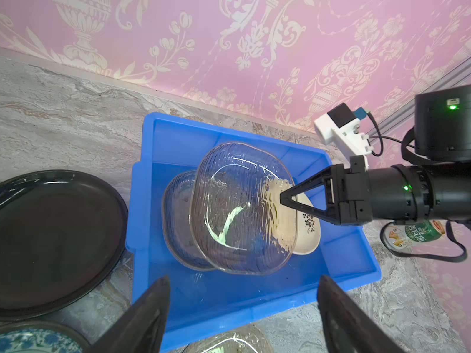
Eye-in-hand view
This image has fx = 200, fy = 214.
[request] How far does the teal-patterned plate located at (x=31, y=336) sit from the gripper fingertips?
[reply] 9.4 in
[request] if the hand moves 2 in straight ahead, does it still fall short of the black plate located at (x=44, y=226)
[reply] yep
[request] Up or down, going by the wrist camera, to point the end effector at the plastic bin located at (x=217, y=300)?
[reply] down
[request] Would the gripper still be short of the plastic bin after advancing 1.9 in in the direction it points?
[reply] yep
[request] Looking at the image, does the black plate located at (x=44, y=226) sit to the right of the end effector?
[reply] nope
[request] Is the plastic bin to the gripper's left or to its right?
[reply] left
